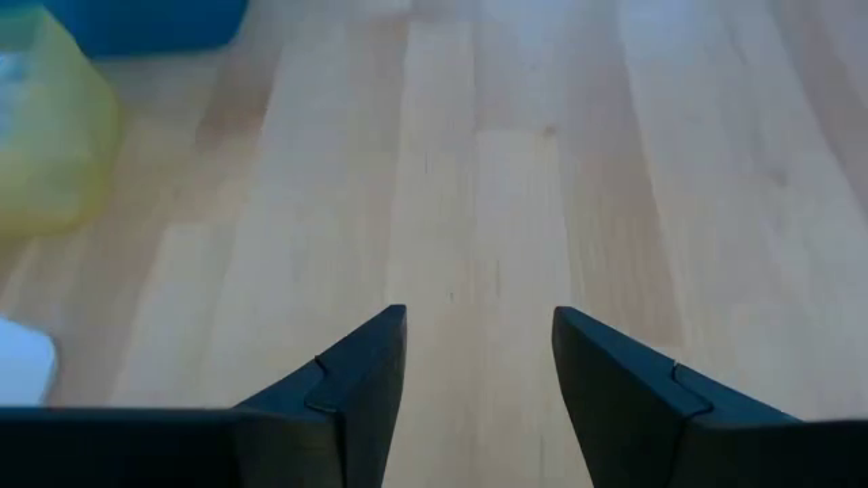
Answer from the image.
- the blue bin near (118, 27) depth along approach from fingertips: 25.2 centimeters.
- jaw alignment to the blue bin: 24.2 centimeters to the left, 9.8 centimeters up.
